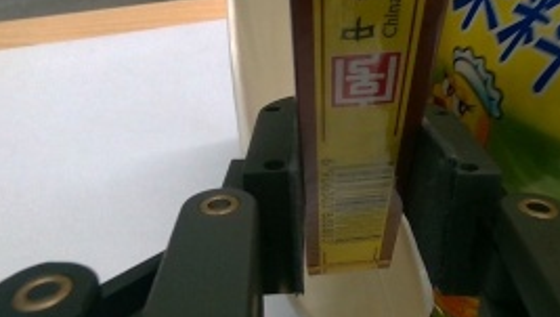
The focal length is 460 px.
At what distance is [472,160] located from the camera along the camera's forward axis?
0.079m

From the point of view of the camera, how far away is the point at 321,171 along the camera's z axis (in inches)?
3.84

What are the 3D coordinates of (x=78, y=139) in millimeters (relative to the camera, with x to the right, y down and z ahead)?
(-101, -10, 238)

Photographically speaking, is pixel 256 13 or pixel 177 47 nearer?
pixel 256 13

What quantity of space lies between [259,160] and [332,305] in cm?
10.7

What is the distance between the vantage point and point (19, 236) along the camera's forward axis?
0.204 meters

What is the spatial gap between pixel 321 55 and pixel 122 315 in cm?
5.2

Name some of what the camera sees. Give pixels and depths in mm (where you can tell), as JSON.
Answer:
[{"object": "slim yellow-brown box", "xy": [361, 55], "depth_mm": 78}, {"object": "yellow packet", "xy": [558, 45]}]

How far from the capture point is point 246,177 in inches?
3.19

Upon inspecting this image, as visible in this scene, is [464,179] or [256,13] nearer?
[464,179]

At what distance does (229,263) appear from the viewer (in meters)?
0.063

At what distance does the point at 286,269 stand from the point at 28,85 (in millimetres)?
237

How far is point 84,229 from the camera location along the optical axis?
20.4 centimetres

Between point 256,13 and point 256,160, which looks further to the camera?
point 256,13

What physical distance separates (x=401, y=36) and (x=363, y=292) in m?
0.124

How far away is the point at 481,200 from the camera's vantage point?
0.254 ft

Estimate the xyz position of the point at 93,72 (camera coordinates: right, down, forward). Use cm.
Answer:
(-10.7, -5.0, 27.1)

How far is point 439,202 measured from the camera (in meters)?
0.083
